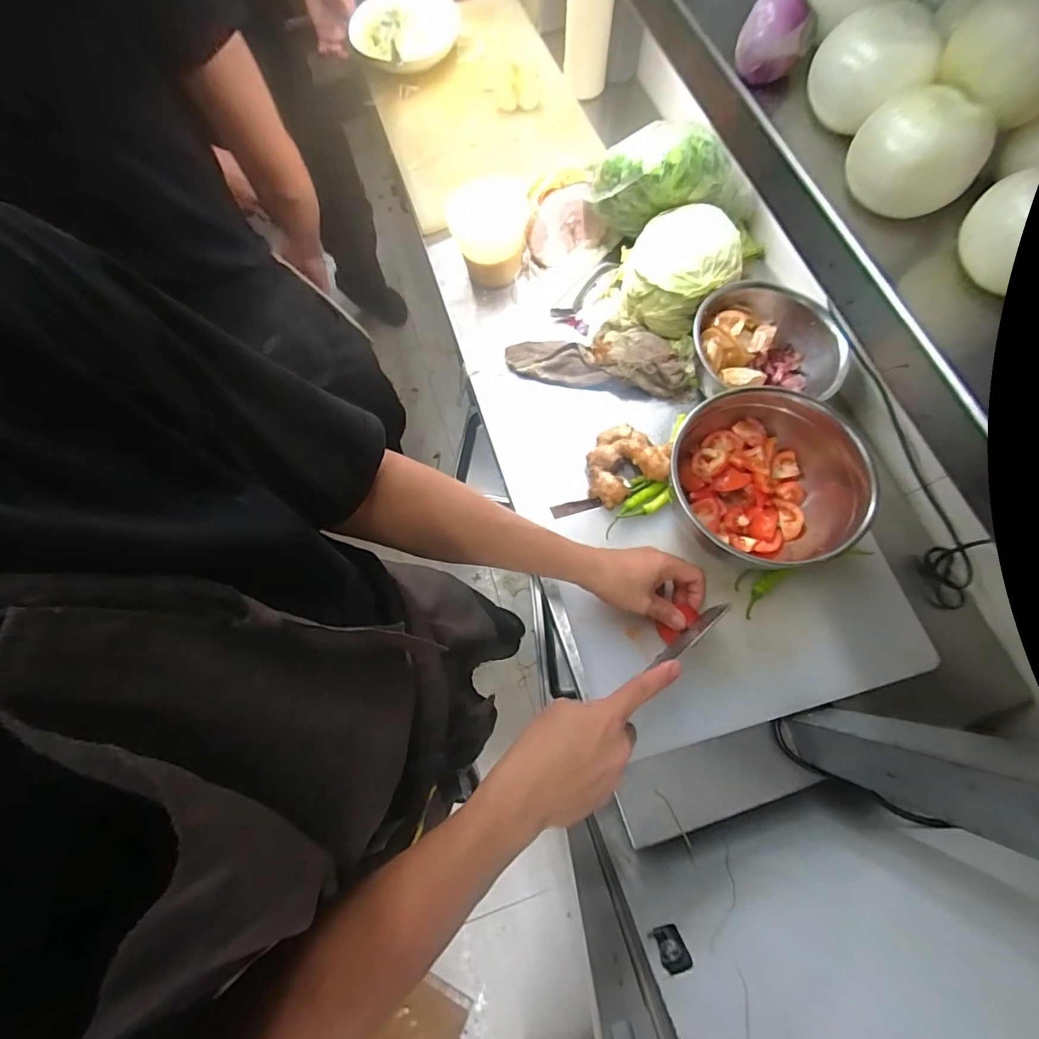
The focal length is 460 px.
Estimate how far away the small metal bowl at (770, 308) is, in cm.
63.9
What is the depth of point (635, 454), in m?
0.617
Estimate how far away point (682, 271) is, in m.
0.602
